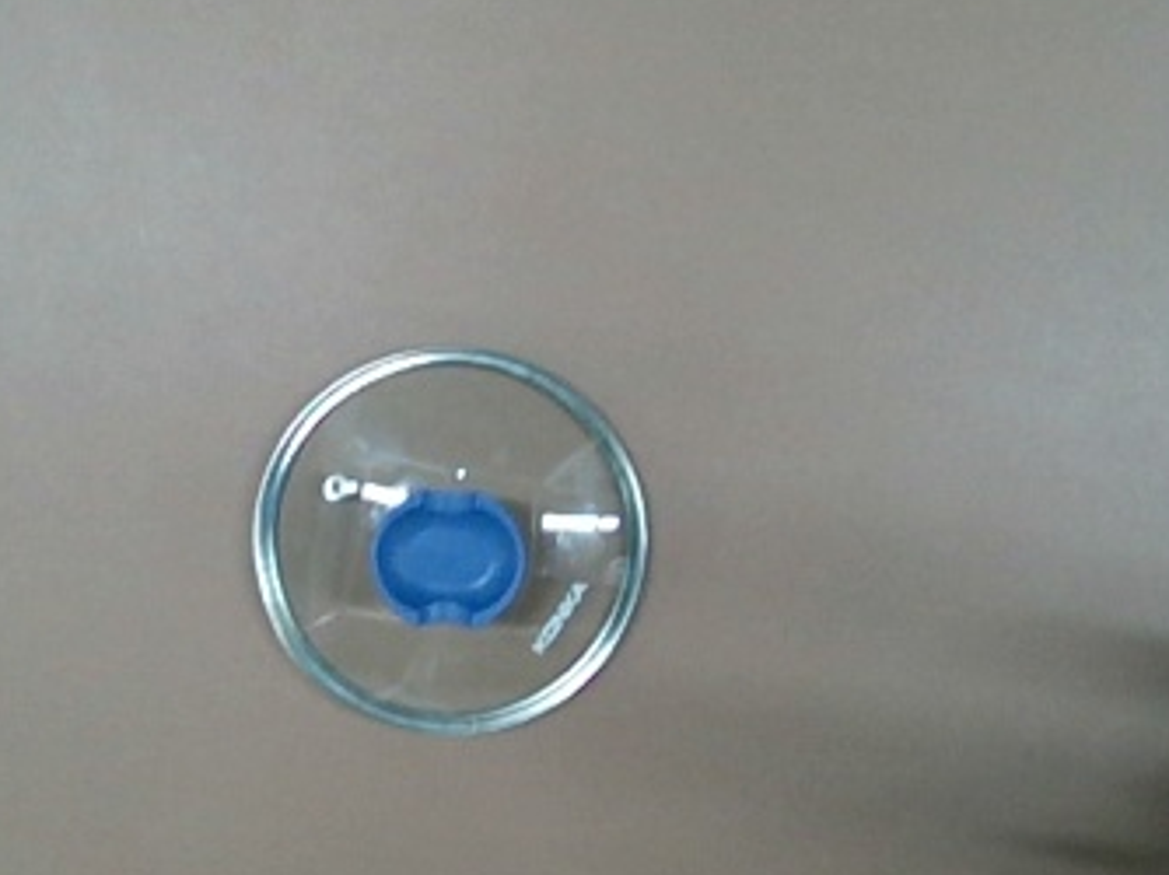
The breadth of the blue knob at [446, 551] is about 6.3 cm.
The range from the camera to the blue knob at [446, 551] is 55.8 cm.
